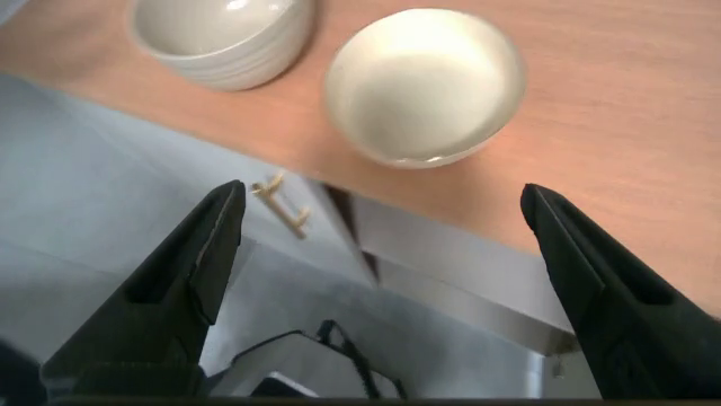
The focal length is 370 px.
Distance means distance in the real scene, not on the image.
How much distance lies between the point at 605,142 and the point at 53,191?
68.3 cm

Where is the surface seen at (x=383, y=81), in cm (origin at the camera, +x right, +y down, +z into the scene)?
(1.8, -9.8, 30.1)

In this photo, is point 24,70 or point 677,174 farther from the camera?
point 24,70

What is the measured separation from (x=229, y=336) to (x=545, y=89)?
3.407 feet

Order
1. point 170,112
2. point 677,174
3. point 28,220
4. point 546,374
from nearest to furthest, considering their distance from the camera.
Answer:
point 677,174 → point 170,112 → point 28,220 → point 546,374

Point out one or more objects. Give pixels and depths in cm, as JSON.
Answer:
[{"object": "bowl", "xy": [220, 34], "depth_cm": 33.9}, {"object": "dish", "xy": [426, 85], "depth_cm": 29.1}]

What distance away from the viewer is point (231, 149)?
294mm

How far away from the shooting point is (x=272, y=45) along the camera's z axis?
0.880 feet

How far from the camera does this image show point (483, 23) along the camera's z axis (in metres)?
0.281

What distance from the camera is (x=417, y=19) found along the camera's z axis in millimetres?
295

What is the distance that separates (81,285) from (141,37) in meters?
0.552

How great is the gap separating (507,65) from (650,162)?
4.43 inches

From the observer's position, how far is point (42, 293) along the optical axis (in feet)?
1.925

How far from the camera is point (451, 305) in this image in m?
0.855

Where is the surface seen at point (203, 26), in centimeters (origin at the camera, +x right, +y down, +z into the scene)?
(-13.9, -15.5, 32.5)

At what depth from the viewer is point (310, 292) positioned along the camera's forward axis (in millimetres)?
1029

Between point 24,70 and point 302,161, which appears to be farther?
point 24,70

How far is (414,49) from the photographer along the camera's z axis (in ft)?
0.997
